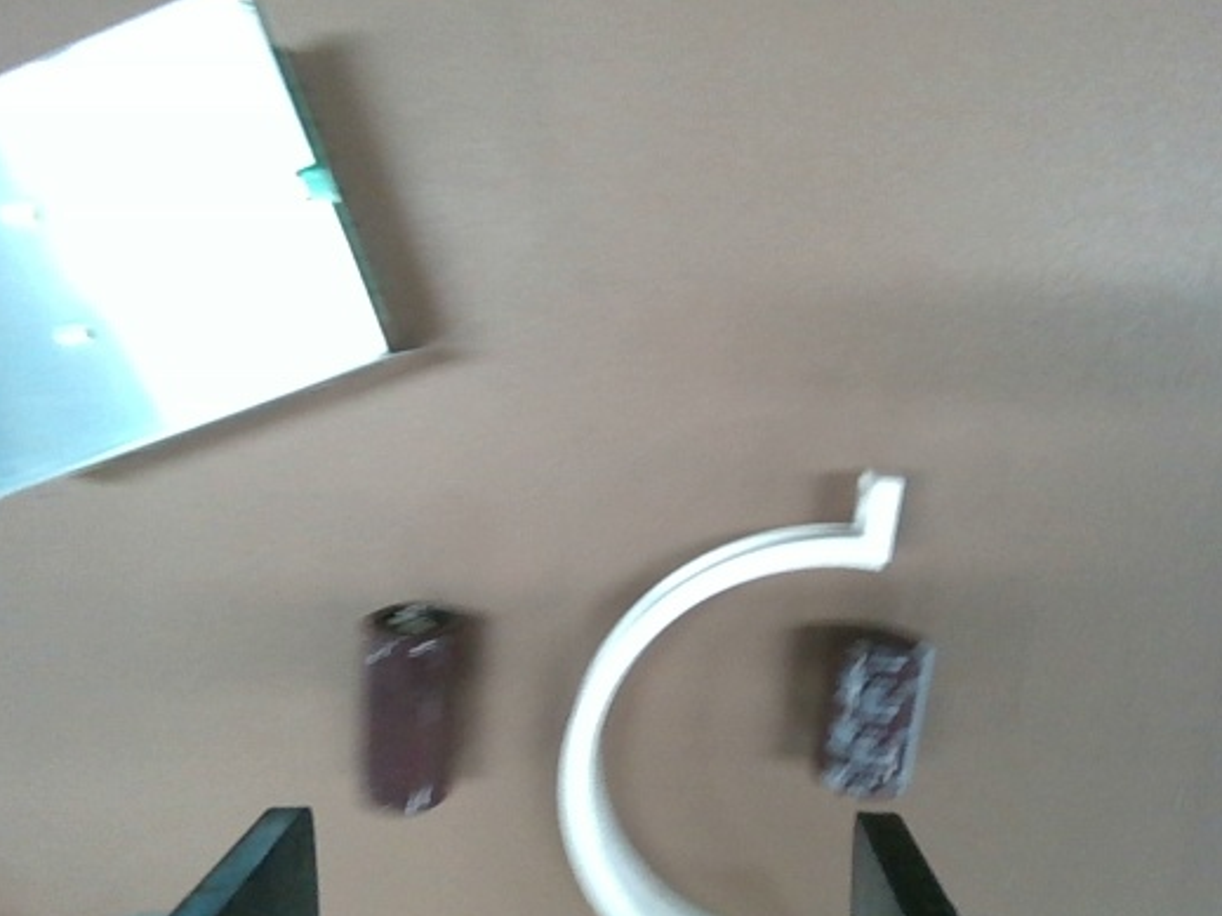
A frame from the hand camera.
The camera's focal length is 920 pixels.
what length is the dark brown capacitor at 415,636
(Unit: centimetres)
6.7
Tell me if the dark brown capacitor at 415,636 would slide into a 1 centimeter opening without touching the sides. Return a boolean.
false
For this image, determine the depth of the dark brown capacitor at 415,636. (Unit: centimetres)
28.1
